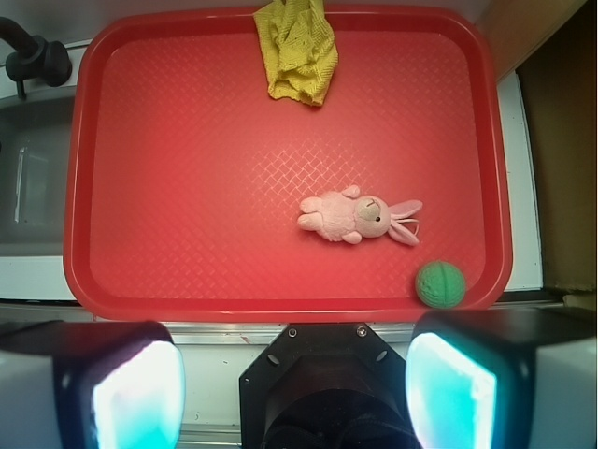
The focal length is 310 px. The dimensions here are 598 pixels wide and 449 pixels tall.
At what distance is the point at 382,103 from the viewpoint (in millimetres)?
296

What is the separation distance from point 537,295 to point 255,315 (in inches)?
10.60

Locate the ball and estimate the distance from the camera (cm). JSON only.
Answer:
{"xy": [439, 282], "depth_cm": 25.7}

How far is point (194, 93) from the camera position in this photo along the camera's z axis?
0.995 ft

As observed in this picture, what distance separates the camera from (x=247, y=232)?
0.946 ft

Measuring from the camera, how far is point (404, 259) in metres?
0.280

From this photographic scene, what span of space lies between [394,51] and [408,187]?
0.460 feet

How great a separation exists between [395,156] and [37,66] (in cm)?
37.2

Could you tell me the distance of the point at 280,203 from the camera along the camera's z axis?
29.0cm

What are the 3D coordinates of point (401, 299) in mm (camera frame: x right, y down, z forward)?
(106, 64, 276)

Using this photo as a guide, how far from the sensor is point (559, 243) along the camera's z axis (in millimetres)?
263

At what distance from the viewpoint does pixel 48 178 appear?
30.5cm

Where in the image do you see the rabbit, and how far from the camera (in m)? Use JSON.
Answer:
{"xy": [354, 217], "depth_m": 0.260}

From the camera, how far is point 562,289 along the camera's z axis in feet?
0.859

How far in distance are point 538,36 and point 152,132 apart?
14.22 inches

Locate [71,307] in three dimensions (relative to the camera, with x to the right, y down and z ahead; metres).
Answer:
(-0.211, 0.078, 0.293)
